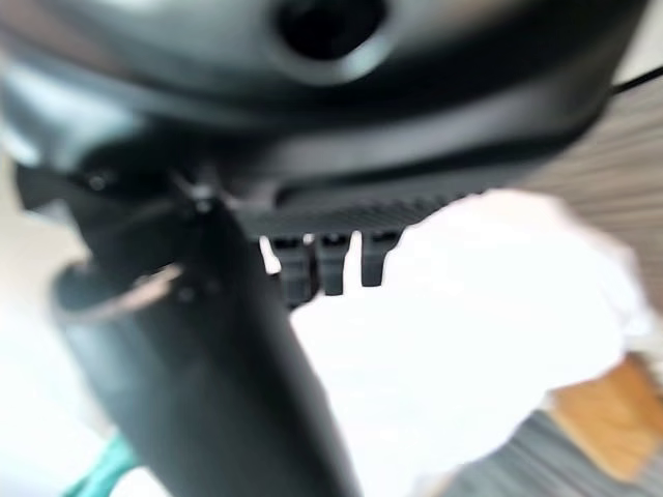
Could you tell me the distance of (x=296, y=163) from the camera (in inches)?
2.14

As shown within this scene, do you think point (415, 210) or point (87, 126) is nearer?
point (87, 126)

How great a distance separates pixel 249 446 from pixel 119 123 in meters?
0.06

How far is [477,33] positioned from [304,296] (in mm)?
119

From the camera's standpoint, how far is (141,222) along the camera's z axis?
54 mm

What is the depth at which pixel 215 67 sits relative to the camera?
4.4cm

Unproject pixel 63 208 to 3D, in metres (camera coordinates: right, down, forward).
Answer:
(-0.045, -0.009, 0.053)

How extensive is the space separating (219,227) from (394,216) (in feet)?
0.14

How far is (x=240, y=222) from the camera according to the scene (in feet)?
0.22

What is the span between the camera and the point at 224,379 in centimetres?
5.7

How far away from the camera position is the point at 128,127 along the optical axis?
48 mm

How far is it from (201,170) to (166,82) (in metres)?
0.01

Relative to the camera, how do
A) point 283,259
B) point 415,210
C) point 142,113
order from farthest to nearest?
point 283,259 → point 415,210 → point 142,113

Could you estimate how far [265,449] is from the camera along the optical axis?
0.06m

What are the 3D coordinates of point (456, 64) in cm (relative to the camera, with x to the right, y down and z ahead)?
(1.9, -2.9, 4.7)

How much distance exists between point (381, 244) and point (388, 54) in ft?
0.26

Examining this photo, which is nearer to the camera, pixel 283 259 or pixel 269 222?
pixel 269 222

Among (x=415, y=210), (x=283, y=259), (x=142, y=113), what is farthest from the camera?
(x=283, y=259)

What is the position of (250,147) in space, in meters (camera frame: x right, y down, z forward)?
(-0.013, -0.018, 0.052)

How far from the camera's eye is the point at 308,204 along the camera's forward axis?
2.42 inches

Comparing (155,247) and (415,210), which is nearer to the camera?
(155,247)

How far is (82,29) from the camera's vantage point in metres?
0.04

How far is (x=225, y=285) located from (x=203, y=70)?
3.4 cm
